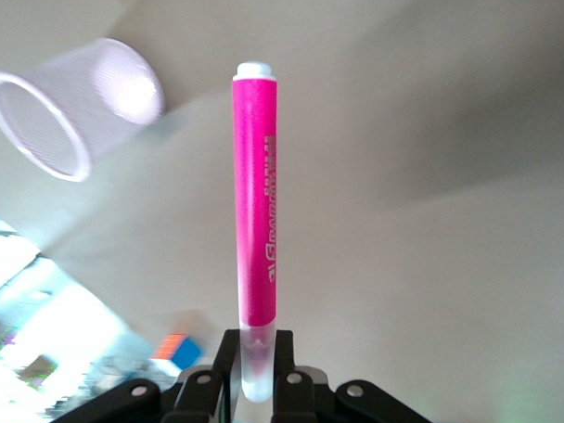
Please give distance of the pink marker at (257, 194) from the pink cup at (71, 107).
Estimated: 21.0 cm.
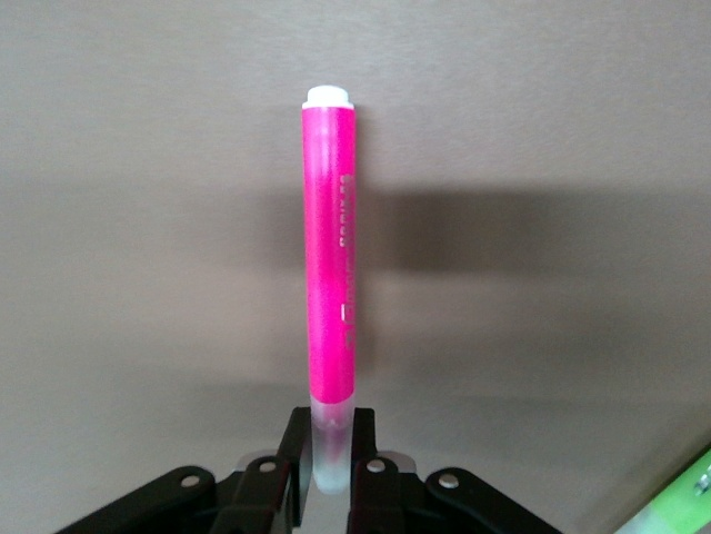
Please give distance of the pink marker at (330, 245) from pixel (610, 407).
Estimated: 12.6 cm.
